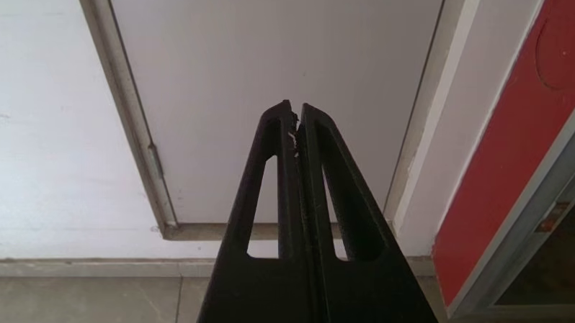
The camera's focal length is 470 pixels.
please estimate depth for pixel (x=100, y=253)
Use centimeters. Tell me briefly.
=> Along the camera's viewing axis, pixel (x=100, y=253) is 120.8 centimeters out.
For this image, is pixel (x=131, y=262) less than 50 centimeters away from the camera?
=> No.
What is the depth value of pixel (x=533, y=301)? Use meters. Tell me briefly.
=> Along the camera's viewing axis, pixel (x=533, y=301) is 1.030 meters out.
